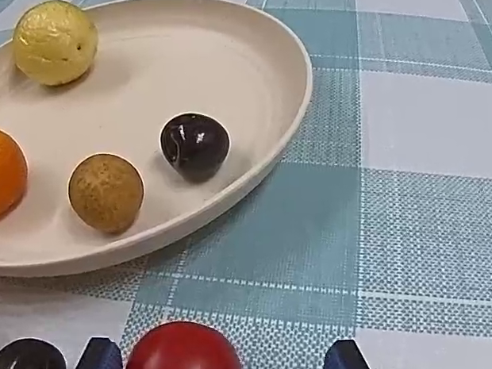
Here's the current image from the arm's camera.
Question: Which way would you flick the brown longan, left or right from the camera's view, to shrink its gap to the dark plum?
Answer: right

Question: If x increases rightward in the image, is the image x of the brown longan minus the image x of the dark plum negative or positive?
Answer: negative

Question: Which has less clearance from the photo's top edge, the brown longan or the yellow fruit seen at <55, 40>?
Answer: the yellow fruit

